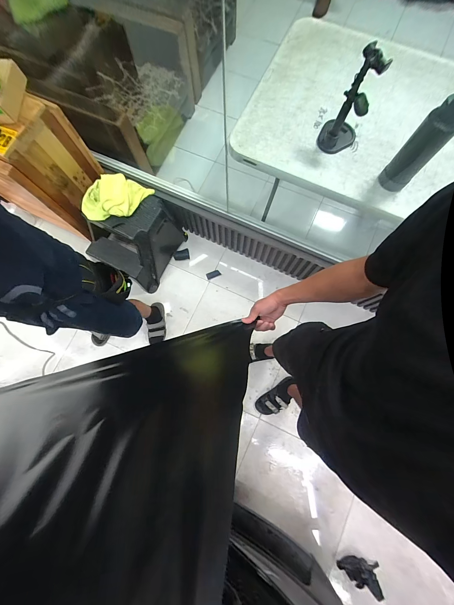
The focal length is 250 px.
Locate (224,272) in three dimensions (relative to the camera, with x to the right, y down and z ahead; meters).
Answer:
(-0.013, -0.187, 1.531)

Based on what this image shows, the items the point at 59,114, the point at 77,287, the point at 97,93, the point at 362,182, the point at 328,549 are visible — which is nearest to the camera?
the point at 77,287

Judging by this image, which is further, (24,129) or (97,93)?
(97,93)

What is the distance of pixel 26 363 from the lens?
4.546ft

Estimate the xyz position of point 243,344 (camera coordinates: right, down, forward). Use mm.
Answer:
(47, 117, 696)

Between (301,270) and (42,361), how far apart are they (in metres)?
1.510

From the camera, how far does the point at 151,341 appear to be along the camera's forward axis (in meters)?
1.449

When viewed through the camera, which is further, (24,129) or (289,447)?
(289,447)

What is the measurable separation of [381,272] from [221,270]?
3.942 ft

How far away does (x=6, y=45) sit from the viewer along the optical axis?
3.737 feet

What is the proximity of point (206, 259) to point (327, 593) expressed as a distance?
5.154 ft

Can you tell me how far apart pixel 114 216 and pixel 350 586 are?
2080 mm

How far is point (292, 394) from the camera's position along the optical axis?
130.8 cm

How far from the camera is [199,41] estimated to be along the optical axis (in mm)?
1457

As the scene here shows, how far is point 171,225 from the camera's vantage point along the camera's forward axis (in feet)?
4.702

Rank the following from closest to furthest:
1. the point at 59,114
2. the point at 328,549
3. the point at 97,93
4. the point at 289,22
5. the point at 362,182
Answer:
the point at 362,182 < the point at 59,114 < the point at 328,549 < the point at 97,93 < the point at 289,22

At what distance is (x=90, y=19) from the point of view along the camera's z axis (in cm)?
112.1

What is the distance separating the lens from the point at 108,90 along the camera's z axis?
4.572 ft

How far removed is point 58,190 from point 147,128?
0.596 metres

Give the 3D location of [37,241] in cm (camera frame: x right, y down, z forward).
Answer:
(-45.2, -14.5, 59.3)

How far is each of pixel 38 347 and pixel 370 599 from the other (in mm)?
2012

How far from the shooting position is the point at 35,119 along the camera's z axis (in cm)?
94.7

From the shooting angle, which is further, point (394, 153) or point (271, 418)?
point (271, 418)
